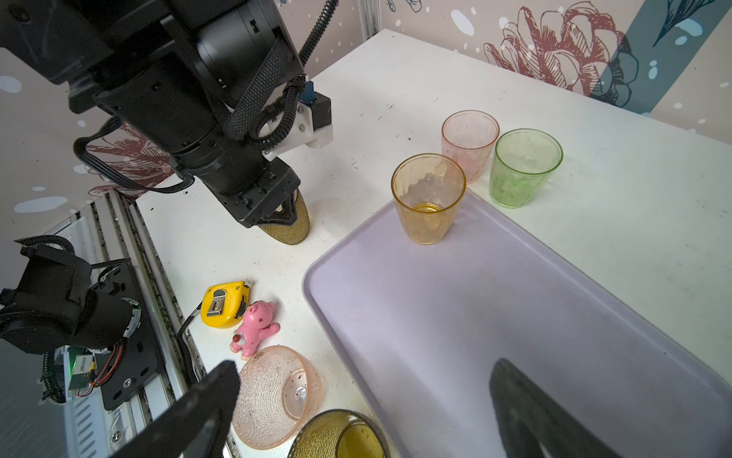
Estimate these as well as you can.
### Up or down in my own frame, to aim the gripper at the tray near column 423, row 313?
down

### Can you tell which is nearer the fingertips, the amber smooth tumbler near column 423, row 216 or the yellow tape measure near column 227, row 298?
the amber smooth tumbler

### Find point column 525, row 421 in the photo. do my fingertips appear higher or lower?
higher

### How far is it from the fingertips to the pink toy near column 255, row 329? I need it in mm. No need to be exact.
266 millimetres

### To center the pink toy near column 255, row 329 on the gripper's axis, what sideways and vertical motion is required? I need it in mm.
left by 130 millimetres, then down by 161 millimetres

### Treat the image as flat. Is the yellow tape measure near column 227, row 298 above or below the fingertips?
above

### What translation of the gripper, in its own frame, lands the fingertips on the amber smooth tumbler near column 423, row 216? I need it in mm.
right by 67 millimetres, then down by 32 millimetres, then forward by 192 millimetres

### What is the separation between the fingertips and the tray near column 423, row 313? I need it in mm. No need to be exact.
234 millimetres

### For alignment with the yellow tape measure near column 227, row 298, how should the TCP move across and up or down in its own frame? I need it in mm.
left by 180 millimetres, then down by 149 millimetres

